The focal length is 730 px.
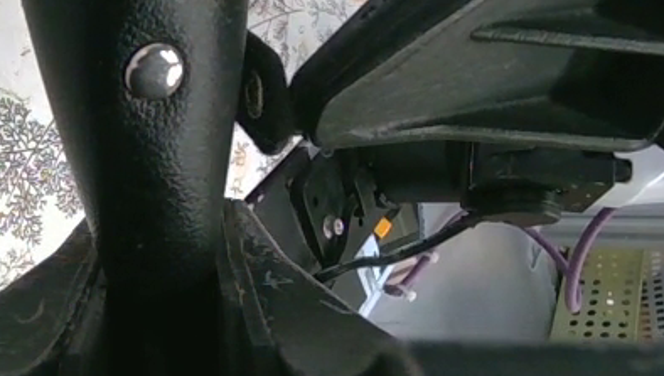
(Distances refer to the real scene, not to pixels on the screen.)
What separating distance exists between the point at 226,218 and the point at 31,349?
0.186ft

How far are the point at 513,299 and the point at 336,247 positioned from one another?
352mm

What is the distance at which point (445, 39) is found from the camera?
0.135 meters

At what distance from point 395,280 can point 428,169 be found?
0.105 metres

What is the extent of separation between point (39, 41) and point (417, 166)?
0.410 metres

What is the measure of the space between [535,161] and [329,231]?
12.3 cm

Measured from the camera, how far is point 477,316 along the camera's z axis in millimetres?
685

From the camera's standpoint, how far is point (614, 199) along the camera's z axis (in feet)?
1.434

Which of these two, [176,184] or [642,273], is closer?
[176,184]

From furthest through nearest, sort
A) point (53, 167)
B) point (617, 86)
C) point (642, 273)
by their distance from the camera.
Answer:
point (642, 273), point (53, 167), point (617, 86)

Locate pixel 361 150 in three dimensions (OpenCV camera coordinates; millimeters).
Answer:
(17, -25, 487)

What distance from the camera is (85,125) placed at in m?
0.080

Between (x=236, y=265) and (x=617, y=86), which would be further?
(x=617, y=86)

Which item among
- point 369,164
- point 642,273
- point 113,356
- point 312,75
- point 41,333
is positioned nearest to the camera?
point 41,333

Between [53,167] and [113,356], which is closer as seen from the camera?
[113,356]

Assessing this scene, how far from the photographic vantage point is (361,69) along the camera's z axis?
0.132 meters

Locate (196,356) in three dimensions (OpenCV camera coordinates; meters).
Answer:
(-0.020, 0.025, 0.107)

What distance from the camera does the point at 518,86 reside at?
0.158 meters

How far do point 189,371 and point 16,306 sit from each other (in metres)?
0.033

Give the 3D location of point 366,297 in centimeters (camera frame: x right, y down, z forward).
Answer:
(2.0, 7.2, 50.6)

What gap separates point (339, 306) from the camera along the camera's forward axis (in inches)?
3.59

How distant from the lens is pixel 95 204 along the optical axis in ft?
0.290

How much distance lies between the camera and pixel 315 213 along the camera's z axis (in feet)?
1.453
